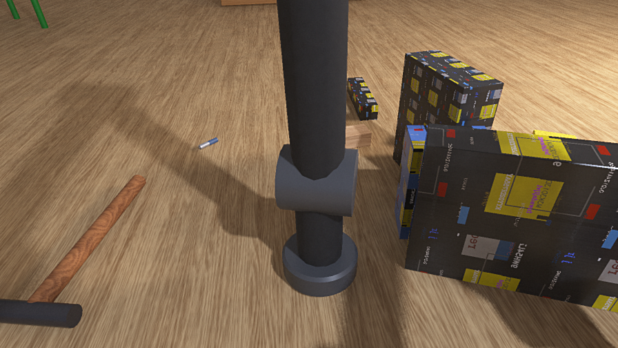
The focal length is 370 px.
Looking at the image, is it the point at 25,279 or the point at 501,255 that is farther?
the point at 25,279

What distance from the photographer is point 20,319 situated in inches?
16.77

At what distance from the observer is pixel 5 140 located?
0.83 metres

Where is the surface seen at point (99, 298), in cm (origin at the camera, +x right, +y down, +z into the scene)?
(-26.6, 15.8, 46.9)

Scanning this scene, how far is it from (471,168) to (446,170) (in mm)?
24

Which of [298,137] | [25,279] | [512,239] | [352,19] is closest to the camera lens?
[298,137]

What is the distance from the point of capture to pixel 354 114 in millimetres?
890

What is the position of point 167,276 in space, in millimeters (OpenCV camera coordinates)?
(-189, 137, 495)

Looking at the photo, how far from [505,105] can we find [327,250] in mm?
710

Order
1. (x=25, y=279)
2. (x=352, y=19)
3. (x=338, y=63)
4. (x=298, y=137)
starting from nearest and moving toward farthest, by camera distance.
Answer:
1. (x=338, y=63)
2. (x=298, y=137)
3. (x=25, y=279)
4. (x=352, y=19)

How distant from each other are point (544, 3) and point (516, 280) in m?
2.06

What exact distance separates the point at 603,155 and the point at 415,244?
215 mm

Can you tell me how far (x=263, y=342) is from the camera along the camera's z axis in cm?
41.4

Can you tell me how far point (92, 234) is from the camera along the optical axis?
0.53 m

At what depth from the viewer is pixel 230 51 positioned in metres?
1.36

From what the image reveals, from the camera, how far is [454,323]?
42.7 centimetres

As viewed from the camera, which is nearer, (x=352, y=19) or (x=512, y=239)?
(x=512, y=239)

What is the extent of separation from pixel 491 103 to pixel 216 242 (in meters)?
0.43

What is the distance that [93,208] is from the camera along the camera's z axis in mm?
620

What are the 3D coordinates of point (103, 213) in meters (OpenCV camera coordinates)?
(-0.316, 0.061, 0.568)

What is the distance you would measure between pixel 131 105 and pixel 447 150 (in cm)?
85.9

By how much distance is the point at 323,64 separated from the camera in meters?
0.30
